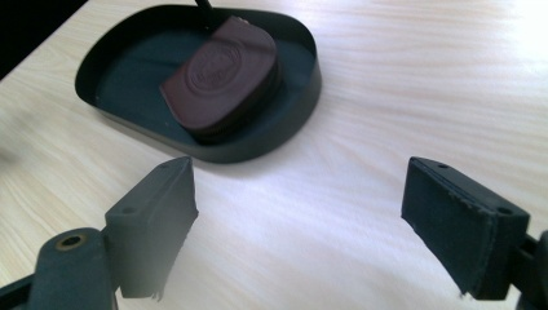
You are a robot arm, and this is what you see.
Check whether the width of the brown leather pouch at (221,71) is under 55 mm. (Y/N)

N

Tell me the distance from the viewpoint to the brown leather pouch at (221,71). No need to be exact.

239 mm

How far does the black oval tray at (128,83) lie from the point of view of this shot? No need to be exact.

332 mm

